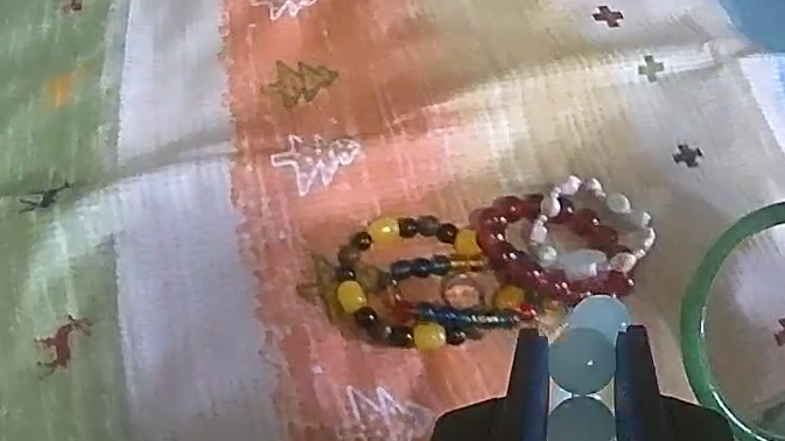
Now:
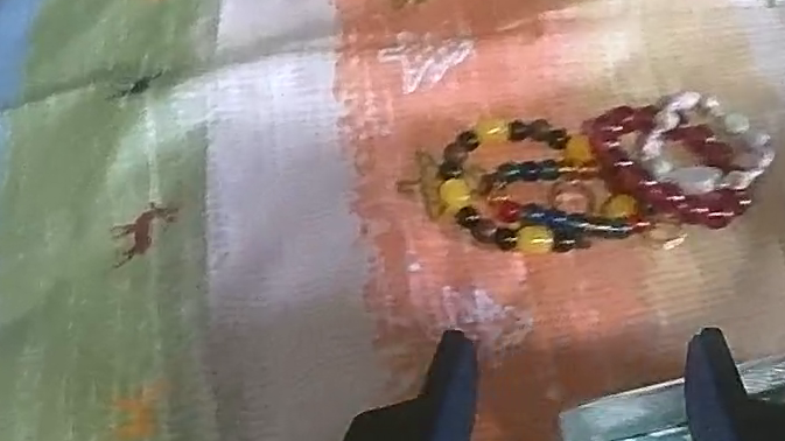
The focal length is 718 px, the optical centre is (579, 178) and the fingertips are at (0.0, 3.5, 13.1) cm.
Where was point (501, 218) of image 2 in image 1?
[396, 317]
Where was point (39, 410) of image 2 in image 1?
out of view
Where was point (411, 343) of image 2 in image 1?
out of view
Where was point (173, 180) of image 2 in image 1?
[86, 294]
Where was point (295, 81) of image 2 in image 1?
[194, 189]
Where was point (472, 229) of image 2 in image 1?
[370, 329]
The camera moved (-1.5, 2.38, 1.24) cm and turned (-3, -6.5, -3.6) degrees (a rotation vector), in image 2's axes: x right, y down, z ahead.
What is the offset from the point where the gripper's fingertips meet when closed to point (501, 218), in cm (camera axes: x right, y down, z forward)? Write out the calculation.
In image 1: (396, 317)
Lens distortion: too large to triangulate
Depth by eye ≈ 30.1 cm
Right of the camera = (x - centre x) × depth / focal length = (501 - 579) × 30.1 / 718 = -3.3 cm
Down from the camera = (y - centre y) × depth / focal length = (218 - 178) × 30.1 / 718 = 1.7 cm
From the fingertips = (right, down, depth) - fingertips = (-3.3, 1.7, 30.1) - (0.0, 3.5, 13.1) = (-3.3, -1.8, 17.0) cm
Between the fingers? no
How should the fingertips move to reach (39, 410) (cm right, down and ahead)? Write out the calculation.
In image 1: out of view, so can't triangulate
Depth by eye ≈ 21.7 cm
Right of the camera ≈ -21.8 cm
Down from the camera ≈ 9.3 cm
From the fingertips = (right, down, depth) - fingertips = (-21.8, 9.3, 21.7) - (0.0, 3.5, 13.1) = (-21.8, 5.8, 8.6) cm
Between the fingers? no
